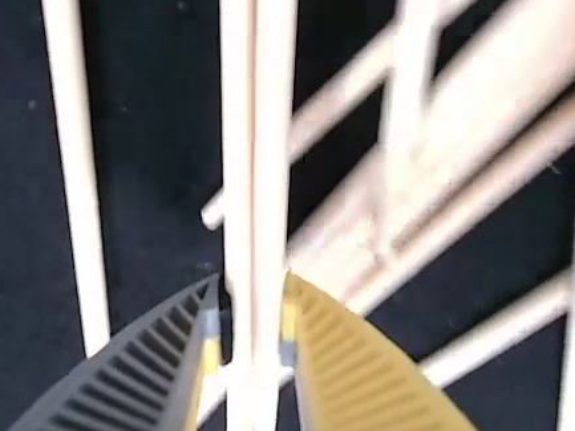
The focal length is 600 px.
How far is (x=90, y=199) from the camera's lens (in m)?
0.127

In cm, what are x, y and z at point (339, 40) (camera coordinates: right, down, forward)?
(1.0, -3.4, 11.5)

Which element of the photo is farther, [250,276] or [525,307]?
[525,307]

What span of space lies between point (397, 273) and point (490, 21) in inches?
2.30

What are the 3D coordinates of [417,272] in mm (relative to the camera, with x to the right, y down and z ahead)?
(31, 14, 145)

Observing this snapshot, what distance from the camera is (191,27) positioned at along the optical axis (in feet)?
0.365

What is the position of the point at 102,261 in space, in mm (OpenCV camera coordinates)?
(-42, 11, 136)

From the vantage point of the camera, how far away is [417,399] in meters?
0.094

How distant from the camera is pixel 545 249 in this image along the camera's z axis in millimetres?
145

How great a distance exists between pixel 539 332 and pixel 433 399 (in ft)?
0.253

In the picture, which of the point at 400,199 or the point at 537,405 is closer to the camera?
the point at 400,199

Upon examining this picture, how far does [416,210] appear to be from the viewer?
0.134 m

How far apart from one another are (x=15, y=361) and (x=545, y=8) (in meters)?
0.142

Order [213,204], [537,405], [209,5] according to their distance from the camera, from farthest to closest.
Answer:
[537,405] → [213,204] → [209,5]

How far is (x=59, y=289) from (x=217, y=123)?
0.056 m

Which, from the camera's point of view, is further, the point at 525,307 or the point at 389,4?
the point at 525,307

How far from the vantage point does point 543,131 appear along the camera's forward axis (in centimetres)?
12.8

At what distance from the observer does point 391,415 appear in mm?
91

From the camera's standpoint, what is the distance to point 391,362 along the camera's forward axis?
10.2 cm

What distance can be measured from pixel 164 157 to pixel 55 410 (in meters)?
0.055

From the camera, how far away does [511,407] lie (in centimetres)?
17.1

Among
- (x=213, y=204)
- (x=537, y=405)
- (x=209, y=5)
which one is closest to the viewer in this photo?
(x=209, y=5)
